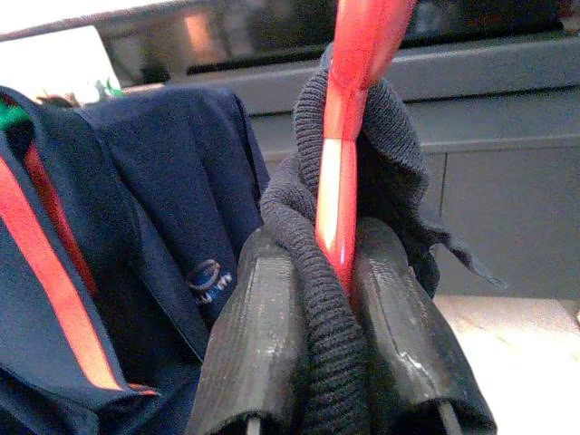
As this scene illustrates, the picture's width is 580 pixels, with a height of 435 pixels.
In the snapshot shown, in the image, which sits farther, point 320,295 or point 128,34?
point 128,34

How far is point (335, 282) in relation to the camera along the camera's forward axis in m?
0.065

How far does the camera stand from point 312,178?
8.6 cm

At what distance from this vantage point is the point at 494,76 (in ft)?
1.945

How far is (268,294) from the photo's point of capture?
6.1 centimetres

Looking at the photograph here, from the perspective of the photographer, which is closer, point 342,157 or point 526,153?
point 342,157

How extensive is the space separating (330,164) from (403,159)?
0.077 ft

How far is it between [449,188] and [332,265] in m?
0.539

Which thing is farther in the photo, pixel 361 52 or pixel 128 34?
pixel 128 34

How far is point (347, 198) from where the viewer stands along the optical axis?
7.8cm

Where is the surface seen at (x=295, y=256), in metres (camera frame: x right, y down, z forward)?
(0.001, 0.008, 0.069)

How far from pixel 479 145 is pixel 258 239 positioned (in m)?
0.516

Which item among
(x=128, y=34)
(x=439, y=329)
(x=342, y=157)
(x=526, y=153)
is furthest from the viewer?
(x=128, y=34)

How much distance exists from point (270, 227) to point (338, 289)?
2.2cm

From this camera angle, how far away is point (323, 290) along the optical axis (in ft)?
0.207

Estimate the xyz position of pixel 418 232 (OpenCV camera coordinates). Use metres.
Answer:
(0.038, 0.005, 0.111)

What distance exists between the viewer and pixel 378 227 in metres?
0.087

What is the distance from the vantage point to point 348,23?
0.232 ft

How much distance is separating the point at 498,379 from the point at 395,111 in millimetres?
909

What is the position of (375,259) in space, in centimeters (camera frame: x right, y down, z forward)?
(1.6, 0.8, 7.2)

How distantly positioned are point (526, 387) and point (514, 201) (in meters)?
0.483

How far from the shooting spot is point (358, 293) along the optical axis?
67mm

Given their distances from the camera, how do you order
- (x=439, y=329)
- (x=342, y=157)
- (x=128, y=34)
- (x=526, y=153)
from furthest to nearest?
(x=128, y=34), (x=526, y=153), (x=342, y=157), (x=439, y=329)
